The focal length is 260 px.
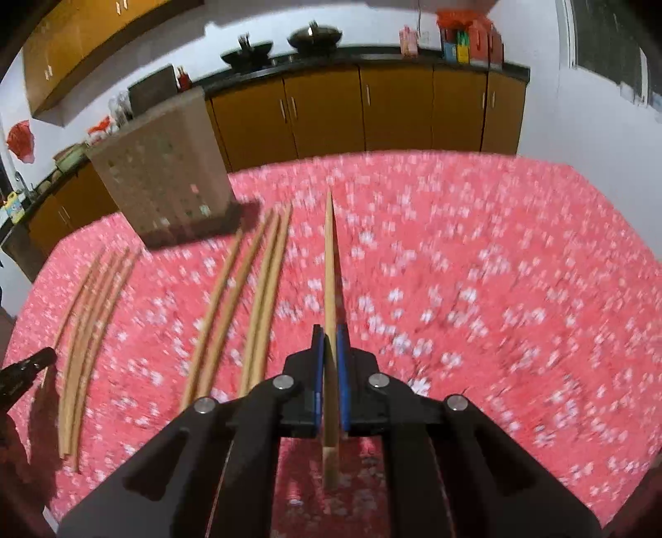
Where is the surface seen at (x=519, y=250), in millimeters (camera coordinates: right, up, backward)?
(173, 18, -186)

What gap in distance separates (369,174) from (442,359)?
9.19 inches

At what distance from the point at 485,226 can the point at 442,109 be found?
1.354 meters

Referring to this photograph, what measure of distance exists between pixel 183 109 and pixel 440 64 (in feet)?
4.684

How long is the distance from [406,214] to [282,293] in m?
0.138

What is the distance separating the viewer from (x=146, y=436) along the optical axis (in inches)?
4.33

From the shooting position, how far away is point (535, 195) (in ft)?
0.809

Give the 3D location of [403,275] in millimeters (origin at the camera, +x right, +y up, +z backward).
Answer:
(54, -4, -184)

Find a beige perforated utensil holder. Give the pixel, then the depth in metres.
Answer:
(164,165), 0.178 metres

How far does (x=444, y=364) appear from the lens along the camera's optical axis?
132 millimetres

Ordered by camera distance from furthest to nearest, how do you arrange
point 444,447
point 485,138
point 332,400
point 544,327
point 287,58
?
point 485,138
point 287,58
point 544,327
point 332,400
point 444,447

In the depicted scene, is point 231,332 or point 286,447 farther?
point 231,332

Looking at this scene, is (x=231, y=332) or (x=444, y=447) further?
(x=231, y=332)

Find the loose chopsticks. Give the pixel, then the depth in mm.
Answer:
(258, 299), 180 mm

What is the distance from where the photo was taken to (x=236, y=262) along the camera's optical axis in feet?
0.704

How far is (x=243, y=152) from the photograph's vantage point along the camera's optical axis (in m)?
1.208

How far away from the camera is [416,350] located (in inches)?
5.55

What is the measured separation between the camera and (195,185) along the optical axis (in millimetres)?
202

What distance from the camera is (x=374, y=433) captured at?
0.060 metres
